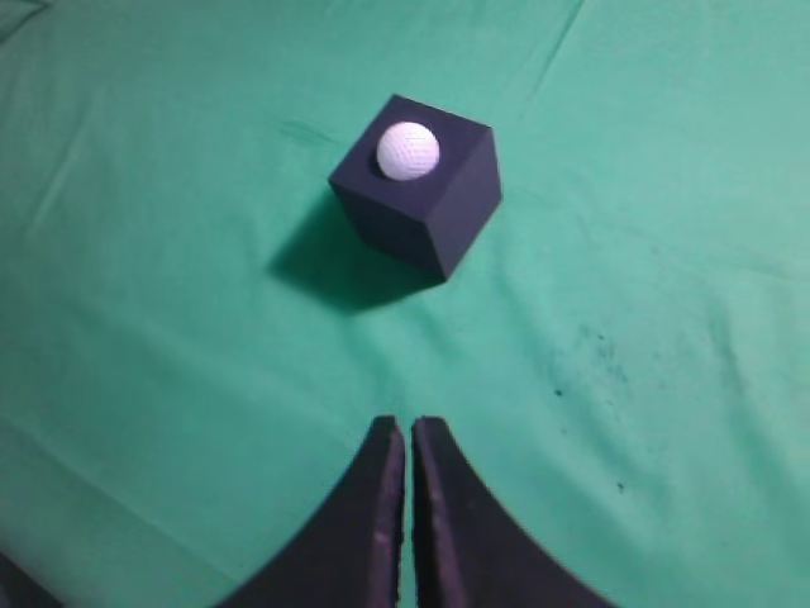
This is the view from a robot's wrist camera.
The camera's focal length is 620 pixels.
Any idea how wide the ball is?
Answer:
0.040 m
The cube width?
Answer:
0.110 m
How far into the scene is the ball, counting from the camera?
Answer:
0.389 m
